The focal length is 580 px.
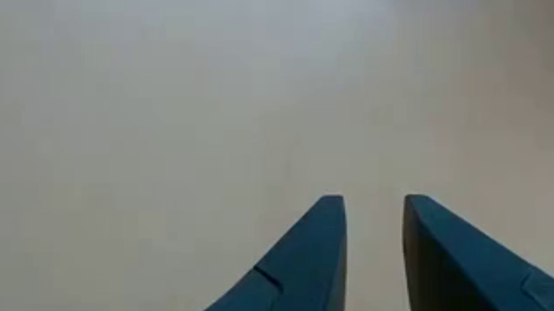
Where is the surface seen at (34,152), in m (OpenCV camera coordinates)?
(-0.085, -0.001, 0.214)

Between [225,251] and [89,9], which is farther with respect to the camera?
[89,9]

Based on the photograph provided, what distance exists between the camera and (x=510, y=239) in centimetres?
20.9

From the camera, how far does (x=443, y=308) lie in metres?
0.08

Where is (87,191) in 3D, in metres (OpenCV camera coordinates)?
(-0.064, 0.012, 0.206)

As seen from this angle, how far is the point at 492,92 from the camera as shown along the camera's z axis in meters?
0.25

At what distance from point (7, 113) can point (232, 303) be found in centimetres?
18.4

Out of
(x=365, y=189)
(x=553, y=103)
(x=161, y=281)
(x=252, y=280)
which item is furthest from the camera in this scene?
(x=553, y=103)

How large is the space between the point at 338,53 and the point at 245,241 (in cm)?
10.3

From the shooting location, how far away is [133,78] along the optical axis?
23.9 centimetres

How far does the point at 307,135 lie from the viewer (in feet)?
0.76

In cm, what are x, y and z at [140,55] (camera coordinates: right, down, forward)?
(-5.6, -4.2, 24.7)

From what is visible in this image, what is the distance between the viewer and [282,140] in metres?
0.23

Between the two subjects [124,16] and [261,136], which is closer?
[261,136]

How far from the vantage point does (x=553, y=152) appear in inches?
9.29

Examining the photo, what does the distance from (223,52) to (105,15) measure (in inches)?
2.17

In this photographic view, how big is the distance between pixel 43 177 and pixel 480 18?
0.21 m

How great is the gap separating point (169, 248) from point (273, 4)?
0.439ft

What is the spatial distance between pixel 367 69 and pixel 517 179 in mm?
80

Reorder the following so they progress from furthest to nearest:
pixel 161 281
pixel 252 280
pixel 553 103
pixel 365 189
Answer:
pixel 553 103, pixel 365 189, pixel 161 281, pixel 252 280

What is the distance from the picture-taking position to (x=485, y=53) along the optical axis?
0.27 meters

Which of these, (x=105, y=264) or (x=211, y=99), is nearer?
(x=105, y=264)

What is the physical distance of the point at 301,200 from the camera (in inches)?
8.33
